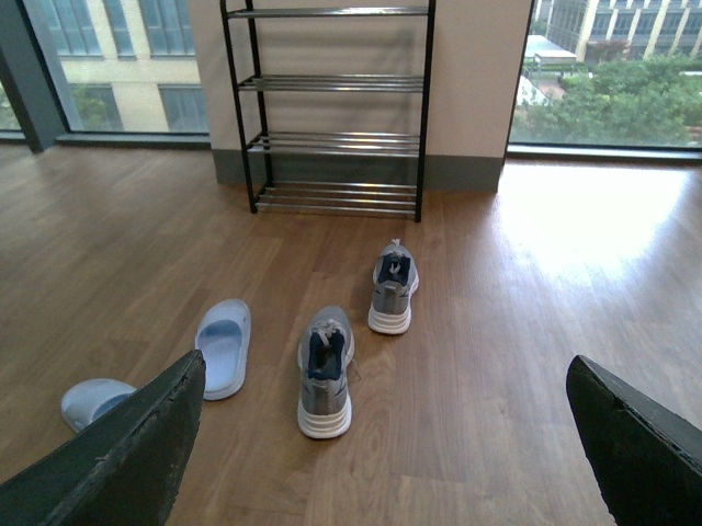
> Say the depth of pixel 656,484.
7.4 cm.
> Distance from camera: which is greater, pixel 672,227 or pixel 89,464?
Pixel 672,227.
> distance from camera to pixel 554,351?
84.0 cm.
